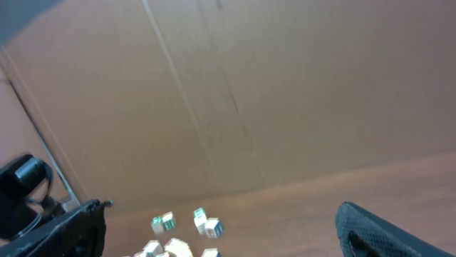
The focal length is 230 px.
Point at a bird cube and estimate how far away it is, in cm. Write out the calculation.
Location: (214, 228)
Endpoints: (205, 228), (223, 228)
Size in pixels = 223 - 205 = 18 px
Actual size ≈ 4.4 cm
Depth = focal length × actual size / size in pixels = 230 × 4.4 / 18 = 56.2 cm
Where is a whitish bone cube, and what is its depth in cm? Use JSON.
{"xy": [154, 245], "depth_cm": 56.9}
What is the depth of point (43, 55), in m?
0.81
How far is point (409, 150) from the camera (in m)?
0.57
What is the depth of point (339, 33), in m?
0.53
